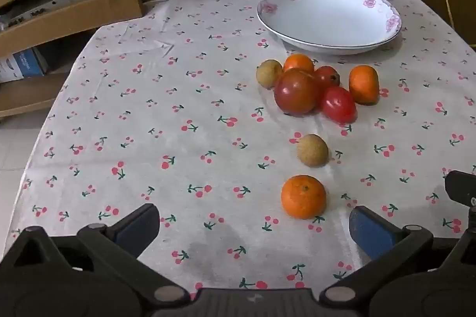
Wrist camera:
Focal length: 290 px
How wide is the tan fruit at pixel [313, 153] where the fingers would close on it, in inches?
1.0 inches.

distance from camera to the white flowered plate at pixel [326, 17], in inches?
14.5 inches.

What is the distance between the camera and the tan fruit at pixel [313, 153], in inches?
8.7 inches.

Before I do anything, I need to know how wide the orange at pixel [302, 195] is. Report lengths in inches.
1.2 inches.

